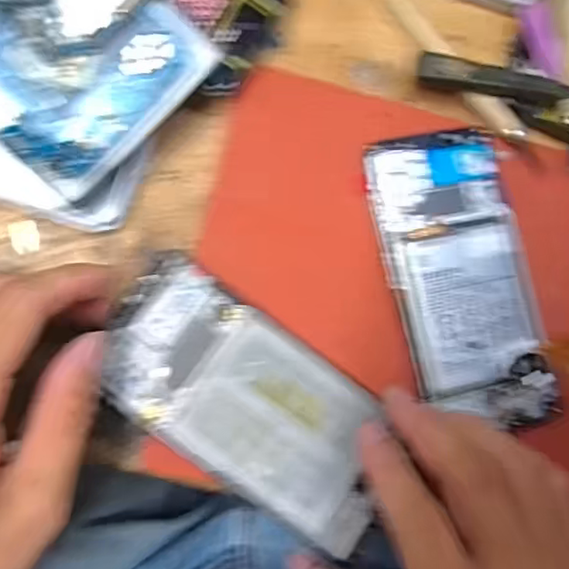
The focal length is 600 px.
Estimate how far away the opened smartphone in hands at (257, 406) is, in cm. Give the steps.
Edges: (109, 320), (374, 515)
Actual size: about 15.1 cm
Size in pixels = sqrt((374 - 109)^2 + (515 - 320)^2) = 329 px
Depth = focal length * actual size / size in pixels = 600 * 15.1 / 329 = 27.5 cm
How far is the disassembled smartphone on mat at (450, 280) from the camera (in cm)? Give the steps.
Edges: (435, 132), (513, 431)
Actual size: about 15.7 cm
Size in pixels = sqrt((513 - 435)^2 + (431 - 132)^2) = 309 px
Depth = focal length * actual size / size in pixels = 600 * 15.7 / 309 = 30.5 cm
